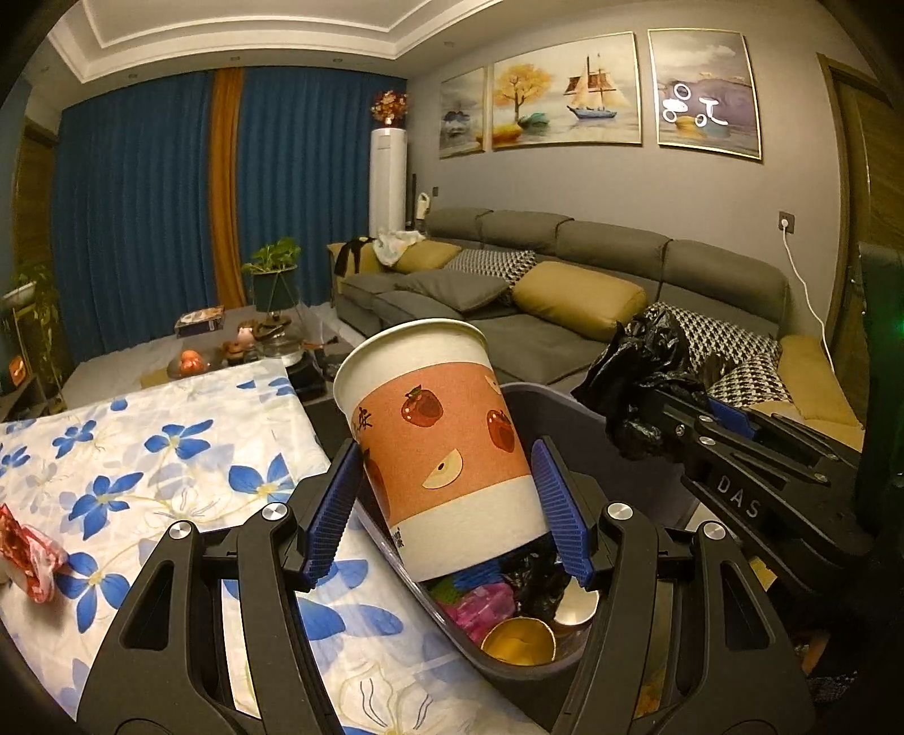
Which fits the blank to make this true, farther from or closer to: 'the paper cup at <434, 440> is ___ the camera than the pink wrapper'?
closer to
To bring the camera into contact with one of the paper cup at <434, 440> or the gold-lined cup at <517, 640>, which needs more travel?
the gold-lined cup
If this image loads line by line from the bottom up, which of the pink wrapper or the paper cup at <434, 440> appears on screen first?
the pink wrapper
